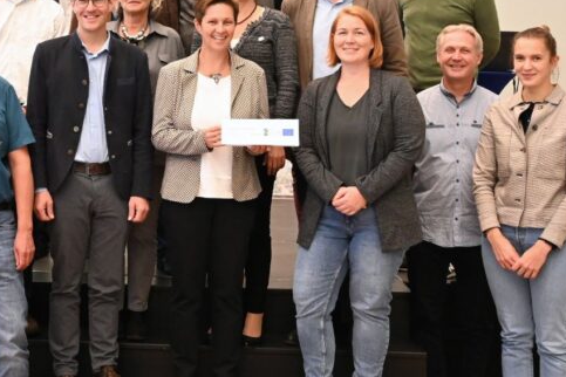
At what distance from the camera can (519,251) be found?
146 inches

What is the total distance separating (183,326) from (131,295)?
27cm

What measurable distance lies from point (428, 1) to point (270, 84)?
3.35ft

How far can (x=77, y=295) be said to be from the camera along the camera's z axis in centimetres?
358

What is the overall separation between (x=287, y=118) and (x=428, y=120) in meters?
0.61

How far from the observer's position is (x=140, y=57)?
352cm

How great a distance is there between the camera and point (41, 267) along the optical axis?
4416mm

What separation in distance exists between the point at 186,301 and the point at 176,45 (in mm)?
1036

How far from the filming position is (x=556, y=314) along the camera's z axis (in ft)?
12.0

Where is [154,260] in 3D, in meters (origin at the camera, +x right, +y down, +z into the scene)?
(-0.51, 0.29, 3.69)

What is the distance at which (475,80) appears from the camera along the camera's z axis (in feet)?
12.7

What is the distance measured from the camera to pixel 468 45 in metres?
3.74

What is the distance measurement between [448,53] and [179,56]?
3.49 ft

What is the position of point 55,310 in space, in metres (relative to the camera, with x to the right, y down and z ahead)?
(-0.88, 0.48, 3.59)

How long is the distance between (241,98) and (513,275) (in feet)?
4.04

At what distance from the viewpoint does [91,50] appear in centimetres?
347

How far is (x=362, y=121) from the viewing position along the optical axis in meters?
3.46

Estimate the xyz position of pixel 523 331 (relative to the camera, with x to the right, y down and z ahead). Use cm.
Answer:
(90, 54, 374)
